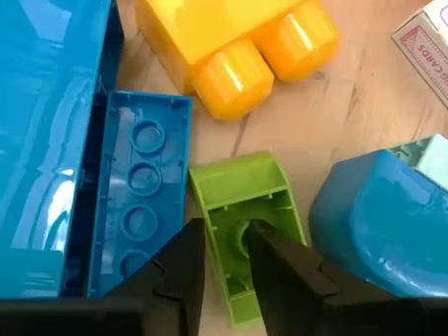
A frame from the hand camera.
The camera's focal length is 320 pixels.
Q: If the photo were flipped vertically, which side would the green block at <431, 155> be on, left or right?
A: right
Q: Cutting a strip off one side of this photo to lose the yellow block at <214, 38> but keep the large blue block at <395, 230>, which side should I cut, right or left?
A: left
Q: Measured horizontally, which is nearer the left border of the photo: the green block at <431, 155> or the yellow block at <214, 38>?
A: the yellow block
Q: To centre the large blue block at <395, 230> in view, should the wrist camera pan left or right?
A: right
